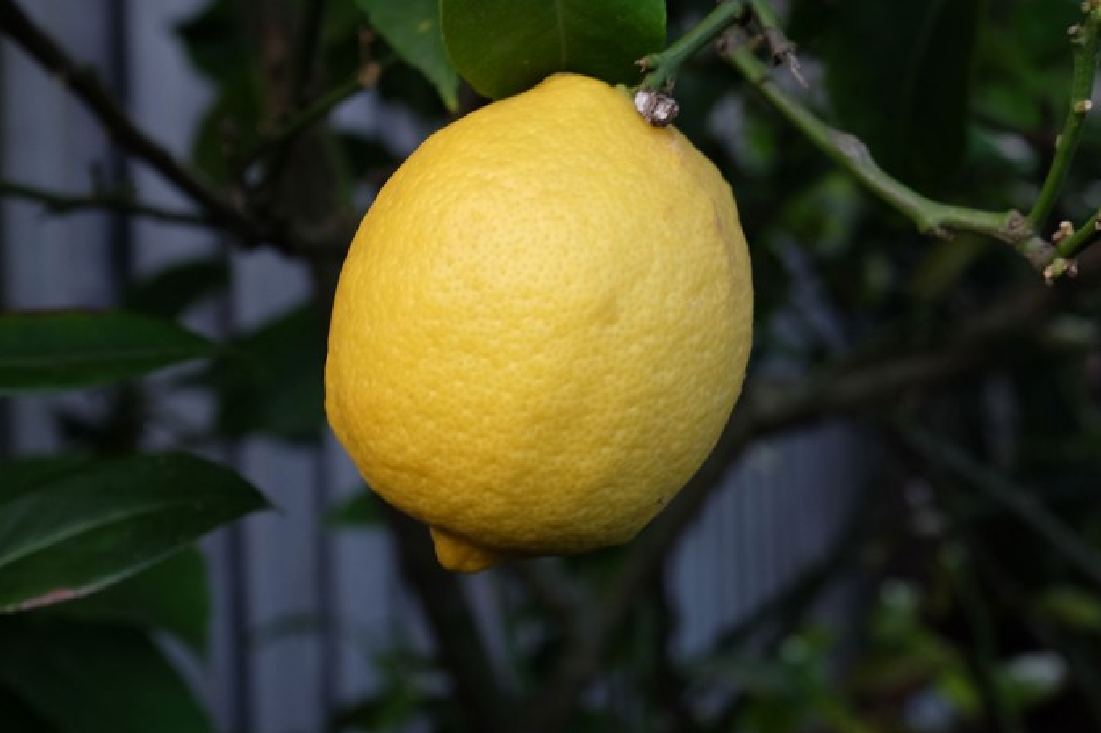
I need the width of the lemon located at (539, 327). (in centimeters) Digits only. 6
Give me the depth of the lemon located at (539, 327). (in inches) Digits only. 14
